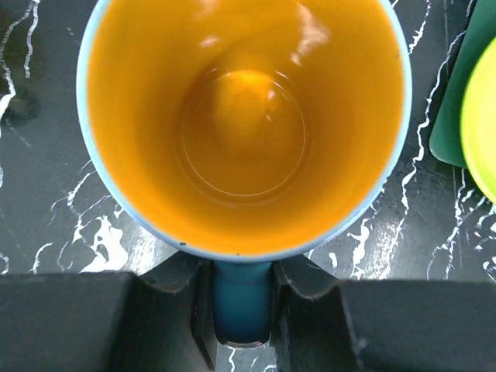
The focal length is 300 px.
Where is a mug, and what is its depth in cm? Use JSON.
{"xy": [243, 122], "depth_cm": 15.0}
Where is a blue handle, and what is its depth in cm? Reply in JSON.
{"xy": [242, 294], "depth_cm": 10.1}
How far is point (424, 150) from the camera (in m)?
0.219
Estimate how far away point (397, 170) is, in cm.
22.0
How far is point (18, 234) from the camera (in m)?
0.210
